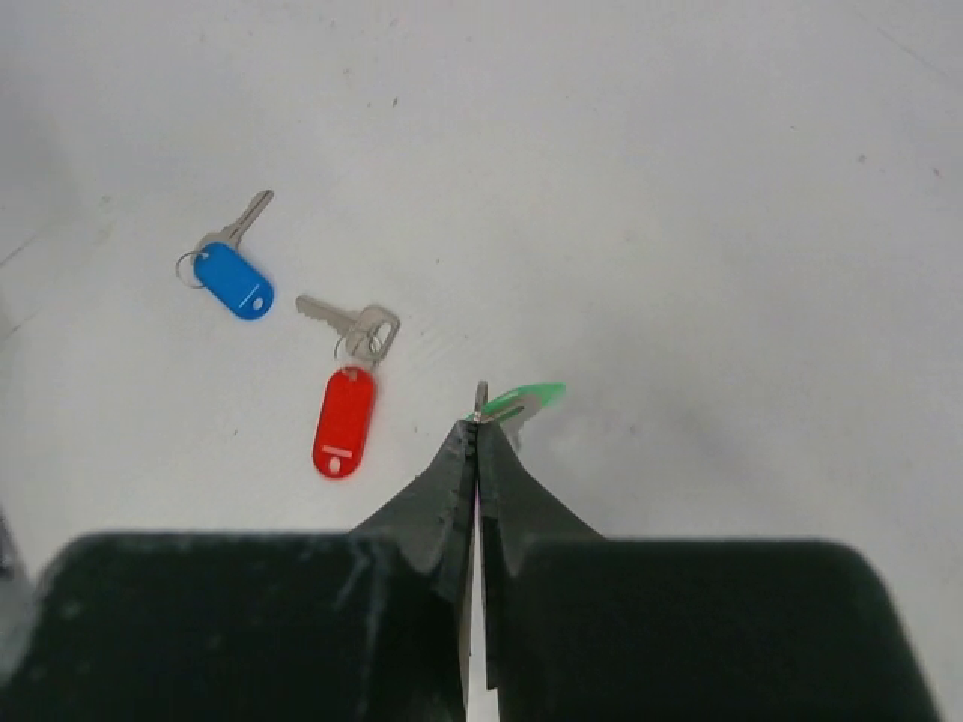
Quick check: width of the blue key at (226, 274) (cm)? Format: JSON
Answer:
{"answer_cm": 2}
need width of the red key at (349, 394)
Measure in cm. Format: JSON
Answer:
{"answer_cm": 2}
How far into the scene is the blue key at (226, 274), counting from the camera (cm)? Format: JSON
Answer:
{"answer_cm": 28}
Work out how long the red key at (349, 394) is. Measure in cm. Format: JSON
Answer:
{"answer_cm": 5}
